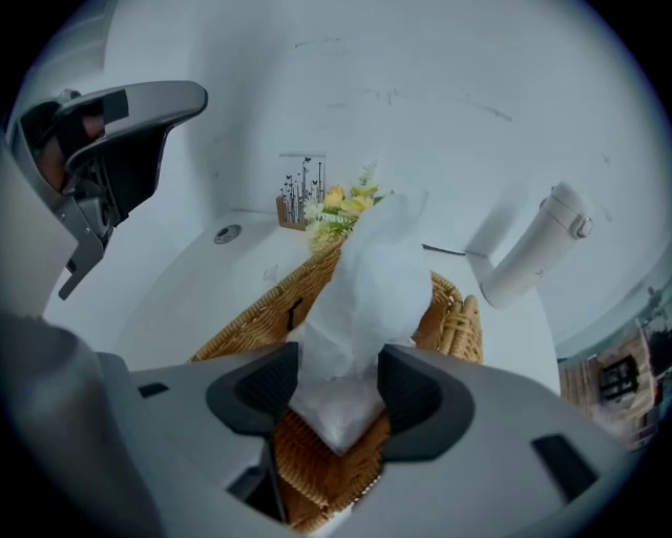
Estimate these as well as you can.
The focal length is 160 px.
the spot at (196, 302) depth from viewpoint - 0.191m
the spot at (435, 146)/the spot at (242, 158) farther from lens - The spot at (242, 158)
distance between the spot at (332, 326) and the spot at (242, 158) - 0.361m
viewer distance to the spot at (279, 290) - 0.117m
Distance (the spot at (206, 233), the spot at (435, 146)) - 0.471m
the spot at (201, 291)/the spot at (332, 326) farther from lens - The spot at (201, 291)
the spot at (206, 233) observed depth - 0.305m
